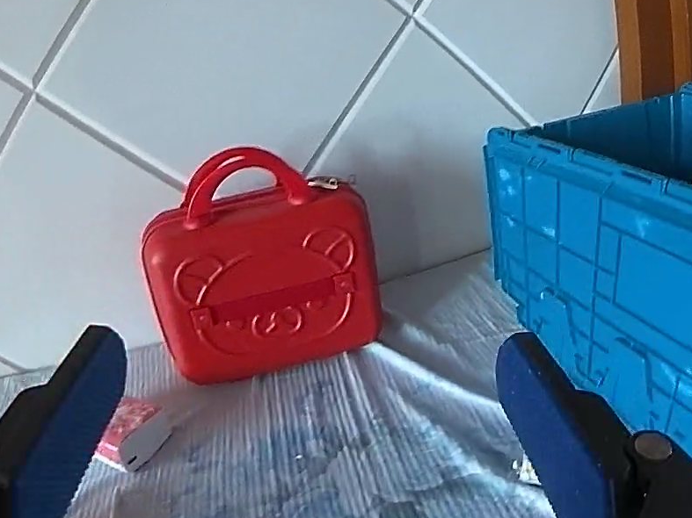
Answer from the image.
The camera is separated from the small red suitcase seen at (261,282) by 66 cm.
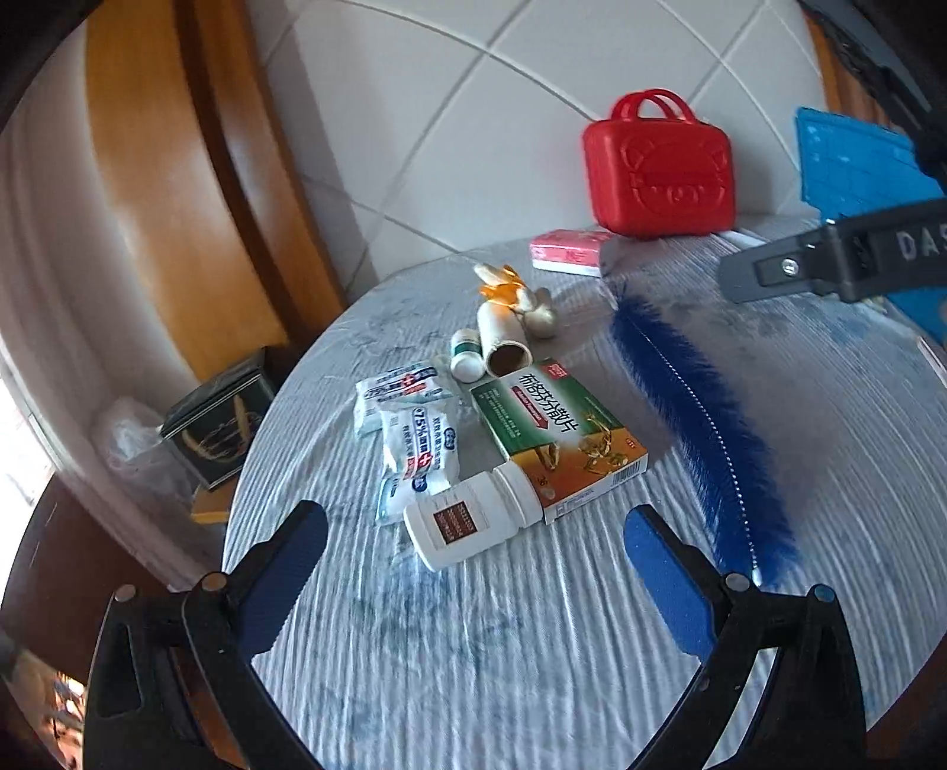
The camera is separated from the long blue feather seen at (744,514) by 20 cm.
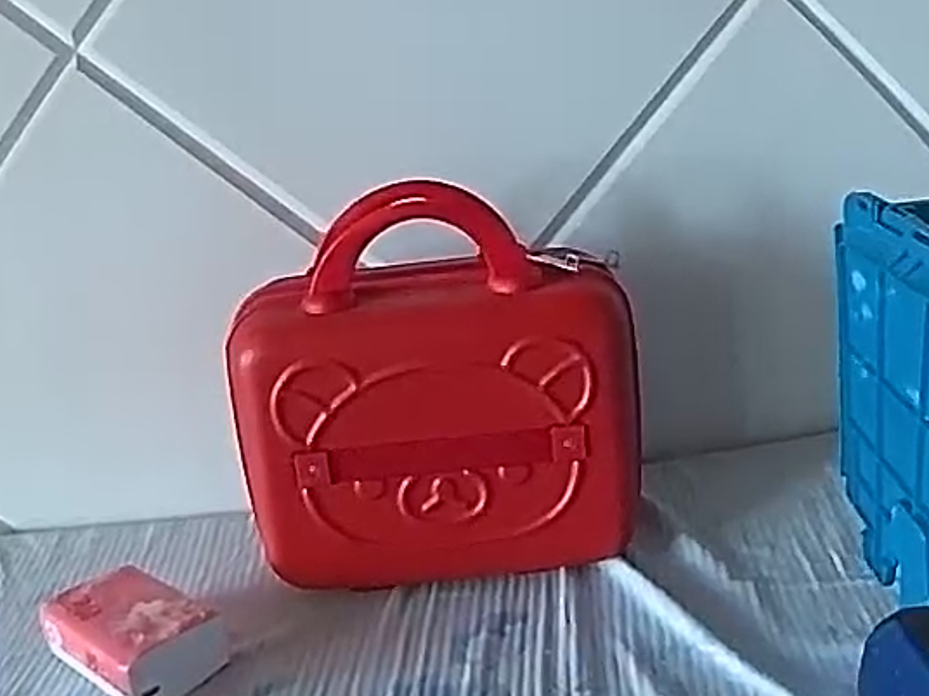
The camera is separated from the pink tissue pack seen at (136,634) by 70 cm.
